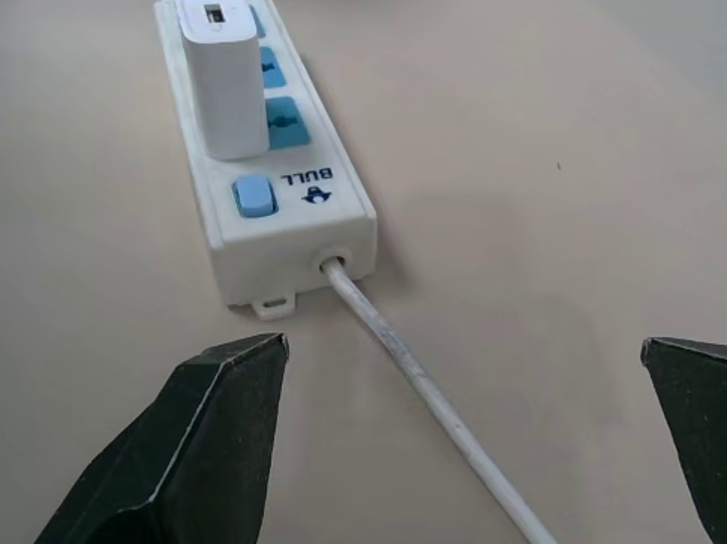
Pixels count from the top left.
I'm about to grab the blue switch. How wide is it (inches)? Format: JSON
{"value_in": 0.5}

